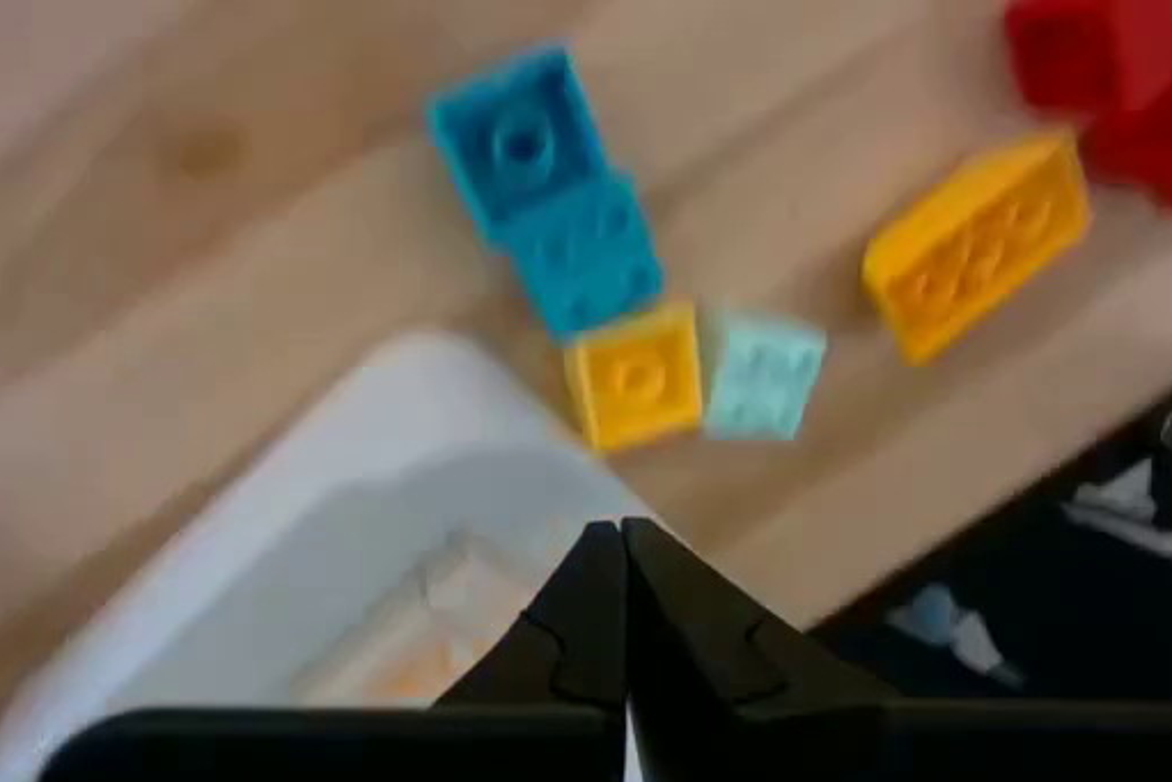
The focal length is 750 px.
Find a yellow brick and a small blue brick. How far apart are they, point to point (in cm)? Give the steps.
Yellow brick: pixel (1001, 219), depth ≈ 20.4 cm
Small blue brick: pixel (512, 127), depth ≈ 15.9 cm
Offset in the image plane ≈ 13.3 cm
Depth offset = 20.4 − 15.9 = 4.5 cm
Straight-line distance = √(offset in the image plane² + depth offset²) = √(13.3² + 4.5²) = 14.0 cm
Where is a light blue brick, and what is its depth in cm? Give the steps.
Location: (579, 241)
Opposite edges: (526, 289), (647, 229)
Size in the image = √((647 − 526)² + (289 − 229)²) = 135 px
True size ≈ 3.2 cm
Distance from the camera = focal length × true size ÷ size in the image = 750 × 3.2 ÷ 135 = 17.8 cm
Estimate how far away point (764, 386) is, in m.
0.208
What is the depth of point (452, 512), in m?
0.220
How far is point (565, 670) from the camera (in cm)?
6.3
